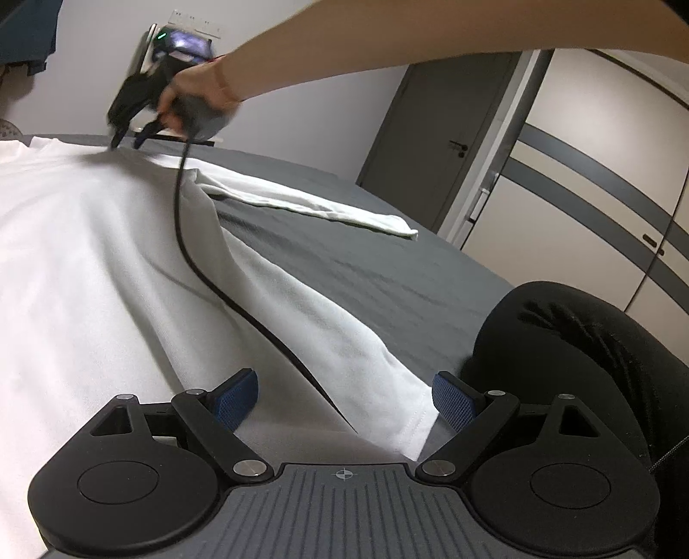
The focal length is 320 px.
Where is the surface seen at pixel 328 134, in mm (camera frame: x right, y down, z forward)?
(-120, -1497, 2694)

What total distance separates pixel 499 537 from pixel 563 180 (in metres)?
2.886

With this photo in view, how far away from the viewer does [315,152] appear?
107.14 inches

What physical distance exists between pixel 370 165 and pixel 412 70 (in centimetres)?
117.4

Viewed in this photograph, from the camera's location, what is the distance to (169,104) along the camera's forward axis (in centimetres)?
30.5

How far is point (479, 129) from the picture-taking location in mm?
2481

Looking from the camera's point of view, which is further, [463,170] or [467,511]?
[463,170]

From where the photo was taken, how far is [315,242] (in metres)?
0.390

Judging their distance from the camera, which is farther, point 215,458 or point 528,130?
point 528,130

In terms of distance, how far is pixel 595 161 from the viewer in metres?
1.866

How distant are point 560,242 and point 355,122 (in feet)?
7.001

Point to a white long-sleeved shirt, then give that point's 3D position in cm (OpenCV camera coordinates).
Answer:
(86, 257), at (-19.0, -3.2, 18.9)

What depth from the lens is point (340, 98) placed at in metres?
2.512

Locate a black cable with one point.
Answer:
[188,258]

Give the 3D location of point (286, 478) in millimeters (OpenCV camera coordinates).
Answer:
(-12, 40, 65)

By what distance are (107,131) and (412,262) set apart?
197.5 cm

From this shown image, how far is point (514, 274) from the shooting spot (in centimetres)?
242.2

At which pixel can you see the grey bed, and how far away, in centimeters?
[366,267], 39.1 centimeters

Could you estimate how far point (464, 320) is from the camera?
38.8 cm

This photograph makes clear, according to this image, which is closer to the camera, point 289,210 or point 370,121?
point 289,210

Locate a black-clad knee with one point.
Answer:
(581, 366)
